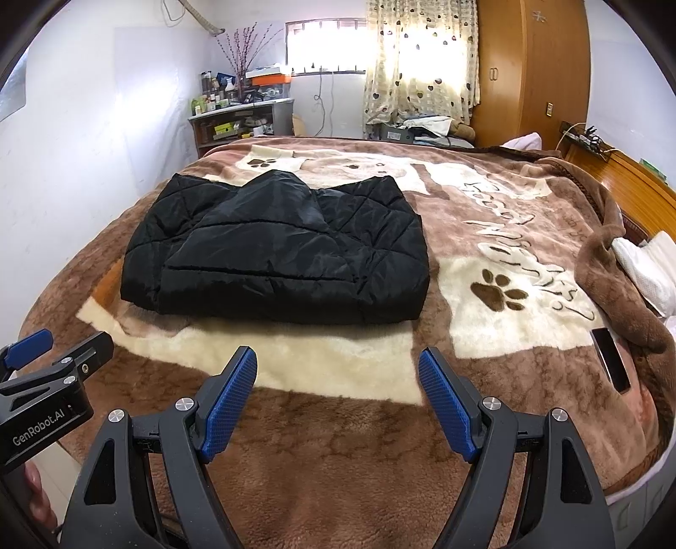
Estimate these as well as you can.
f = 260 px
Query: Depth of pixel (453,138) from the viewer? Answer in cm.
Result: The distance between the lens and pixel (453,138) is 154.2 cm.
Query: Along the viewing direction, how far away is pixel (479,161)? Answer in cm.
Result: Pixel (479,161) lies at roughly 105.2 cm from the camera.
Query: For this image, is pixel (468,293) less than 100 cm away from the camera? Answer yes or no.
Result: Yes
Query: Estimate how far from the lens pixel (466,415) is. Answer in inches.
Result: From where the picture was taken, pixel (466,415) is about 2.8 in away.
